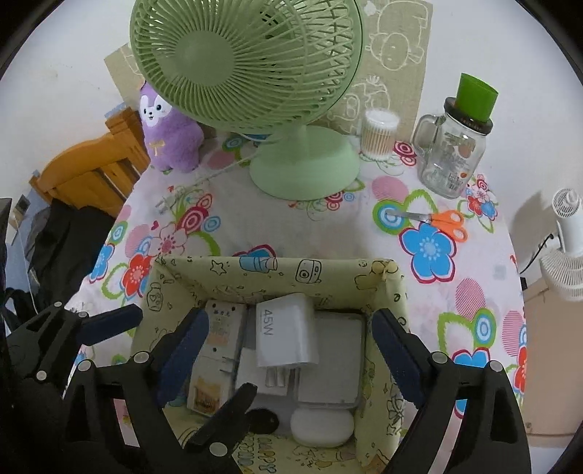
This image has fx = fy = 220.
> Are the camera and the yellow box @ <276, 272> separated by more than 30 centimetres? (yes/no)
No
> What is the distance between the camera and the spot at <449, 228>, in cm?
Close to 25.4 centimetres.
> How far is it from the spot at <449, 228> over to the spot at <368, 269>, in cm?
Close to 20.8 centimetres.
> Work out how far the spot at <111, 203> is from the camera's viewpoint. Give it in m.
I'd estimate 0.634 metres.
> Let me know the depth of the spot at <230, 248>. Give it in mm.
Roughly 278 millimetres from the viewpoint.
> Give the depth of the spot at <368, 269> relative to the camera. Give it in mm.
The spot at <368, 269> sits about 140 millimetres away.
